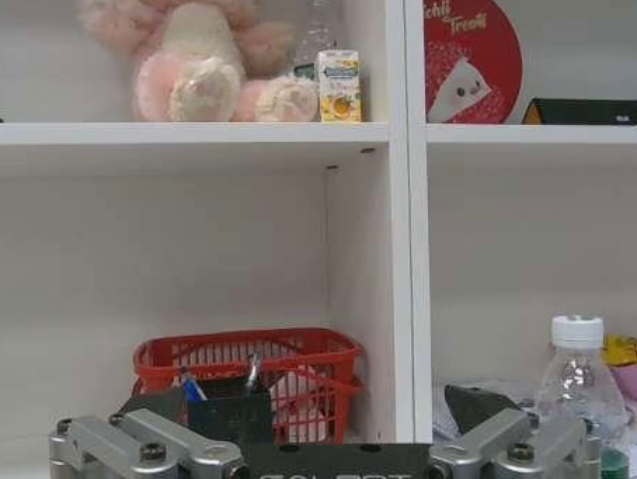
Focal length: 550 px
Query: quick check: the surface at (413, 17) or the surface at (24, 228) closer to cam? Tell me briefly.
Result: the surface at (413, 17)
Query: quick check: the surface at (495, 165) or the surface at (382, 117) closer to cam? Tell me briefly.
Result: the surface at (382, 117)
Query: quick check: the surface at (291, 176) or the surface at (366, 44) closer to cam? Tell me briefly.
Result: the surface at (366, 44)
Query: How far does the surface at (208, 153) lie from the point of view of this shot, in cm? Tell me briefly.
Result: Approximately 53.5 centimetres.
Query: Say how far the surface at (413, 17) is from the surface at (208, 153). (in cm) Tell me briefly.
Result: Around 22.9 centimetres, point to point.
